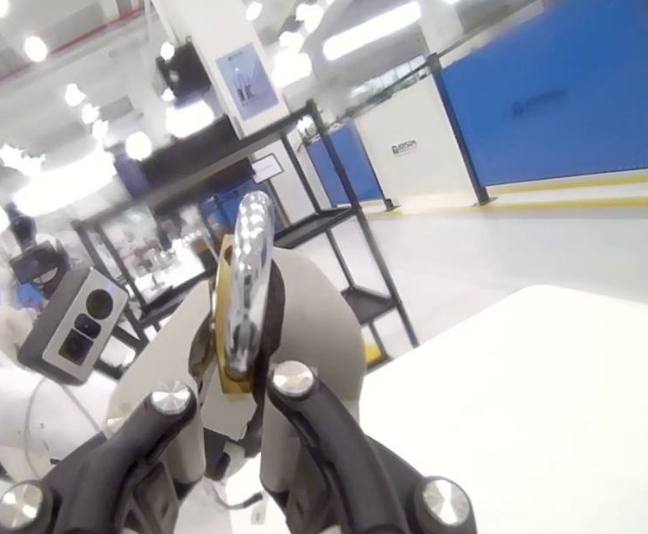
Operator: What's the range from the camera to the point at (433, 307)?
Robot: I'd say 2.362 meters.
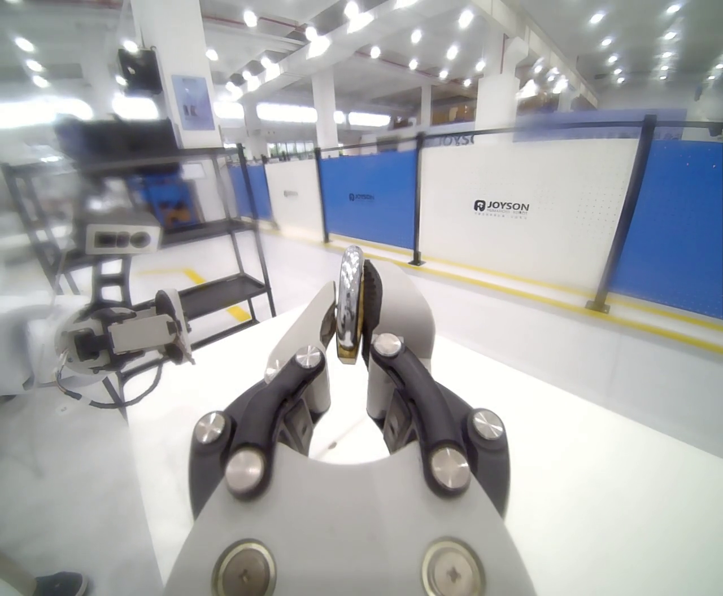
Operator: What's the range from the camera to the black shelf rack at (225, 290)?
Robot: I'd say 1.452 meters.
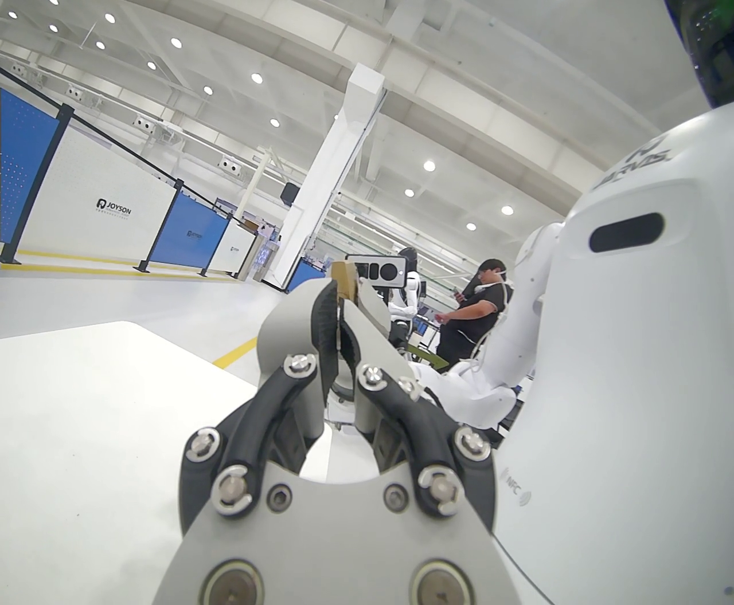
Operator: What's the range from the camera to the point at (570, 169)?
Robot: I'd say 5.894 meters.
